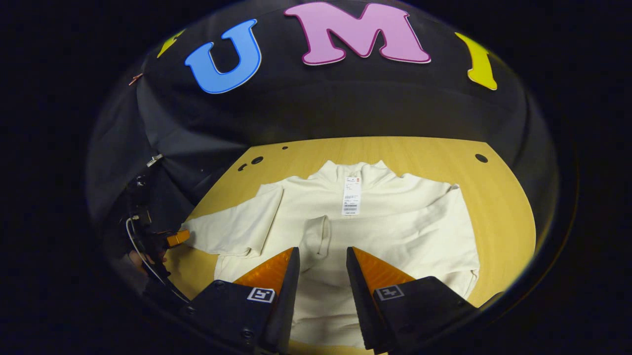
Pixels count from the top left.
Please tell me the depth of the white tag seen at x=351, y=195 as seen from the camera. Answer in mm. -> 344
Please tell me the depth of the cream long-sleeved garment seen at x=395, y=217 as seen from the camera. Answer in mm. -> 272
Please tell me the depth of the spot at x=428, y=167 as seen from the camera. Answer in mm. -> 370
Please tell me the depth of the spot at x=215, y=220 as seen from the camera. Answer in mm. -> 373
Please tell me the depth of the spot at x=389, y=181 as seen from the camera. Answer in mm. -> 338
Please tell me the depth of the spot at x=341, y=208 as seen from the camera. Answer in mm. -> 325
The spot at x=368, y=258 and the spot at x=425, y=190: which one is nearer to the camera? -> spot at x=368, y=258
